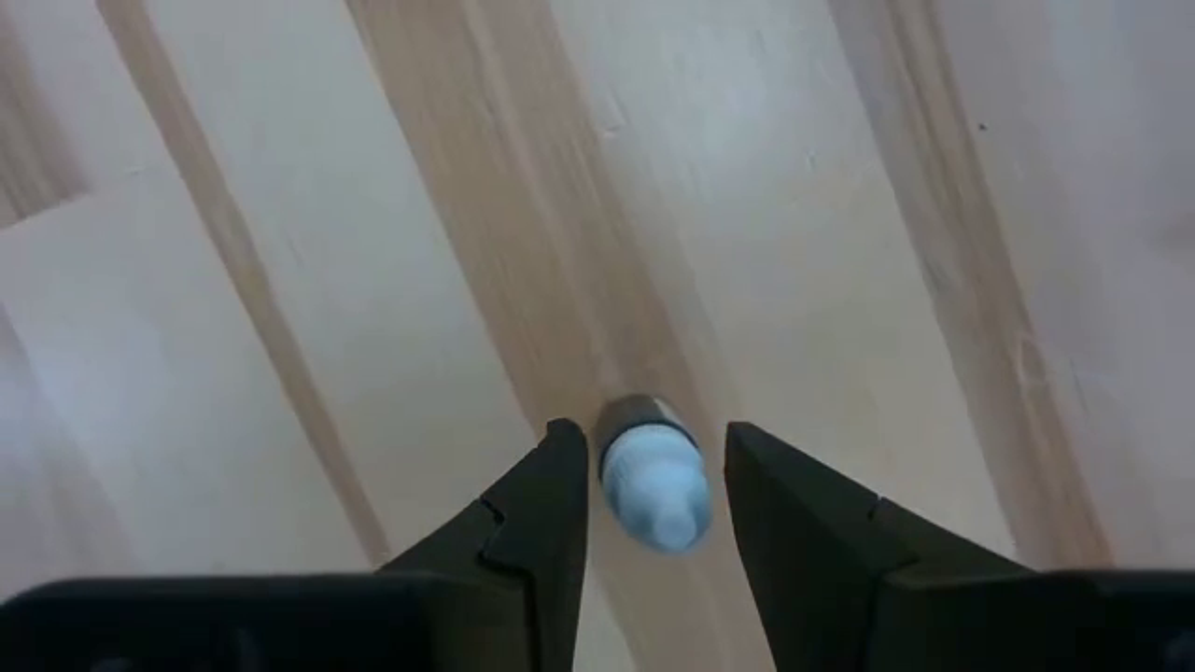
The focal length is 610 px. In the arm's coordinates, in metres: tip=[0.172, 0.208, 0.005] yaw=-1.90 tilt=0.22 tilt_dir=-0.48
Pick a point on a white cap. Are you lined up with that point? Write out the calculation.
White cap: at (654, 475)
Going straight down, the gripper lands at: (658, 443)
Error right in the image ≈ -0.001 m
Error up in the image ≈ -0.003 m
Image right, in the arm's axes = (cos(yaw), sin(yaw)) = (cos(-1.90), sin(-1.90)) = (-0.323, -0.946)
Image up, in the arm's axes = (-sin(yaw), cos(yaw)) = (0.946, -0.323)
Move = error right * image right + error up * image up = -0.001 * (-0.323, -0.946) + (-0.003) * (0.946, -0.323) = (-0.003, 0.002) m
Target = tip + move = (0.172, 0.208) + (-0.003, 0.002) = (0.169, 0.210) m
Length of the move = sqrt((-0.003)^2 + 0.002^2) = 0.004 m
Lined up (within 0.02 m)? 0.004 < 0.02, so yes
